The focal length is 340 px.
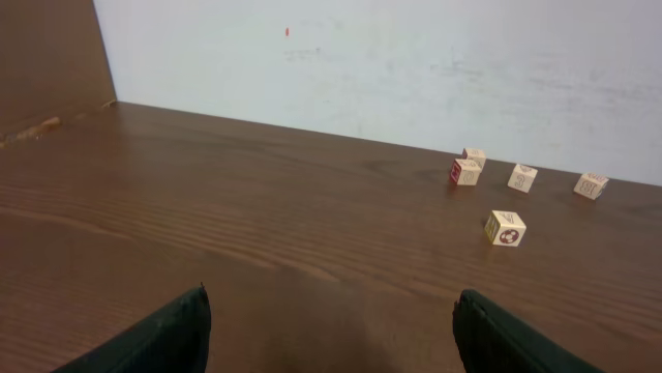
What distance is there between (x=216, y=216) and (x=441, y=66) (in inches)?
15.77

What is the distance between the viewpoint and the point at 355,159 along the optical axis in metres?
0.547

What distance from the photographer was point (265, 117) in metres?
0.625

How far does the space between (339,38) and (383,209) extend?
0.287 metres

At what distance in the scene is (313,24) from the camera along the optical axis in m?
0.528

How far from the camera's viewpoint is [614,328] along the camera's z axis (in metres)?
0.303

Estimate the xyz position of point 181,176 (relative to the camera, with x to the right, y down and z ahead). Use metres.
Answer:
(-0.208, -0.014, 0.456)

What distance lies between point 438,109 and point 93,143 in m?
0.550

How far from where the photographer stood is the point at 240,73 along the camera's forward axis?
0.590 meters

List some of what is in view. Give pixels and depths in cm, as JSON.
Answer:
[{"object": "pale wall", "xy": [413, 61], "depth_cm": 53.0}]

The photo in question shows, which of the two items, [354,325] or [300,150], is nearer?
[354,325]

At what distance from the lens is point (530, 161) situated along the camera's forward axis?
57.6cm

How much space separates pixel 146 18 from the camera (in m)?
0.568

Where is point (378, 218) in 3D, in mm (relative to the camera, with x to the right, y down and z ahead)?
(54, 38, 416)

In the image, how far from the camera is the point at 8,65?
1.537 feet

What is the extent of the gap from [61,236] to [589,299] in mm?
537

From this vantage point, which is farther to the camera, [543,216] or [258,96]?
[258,96]

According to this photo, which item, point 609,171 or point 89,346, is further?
point 609,171
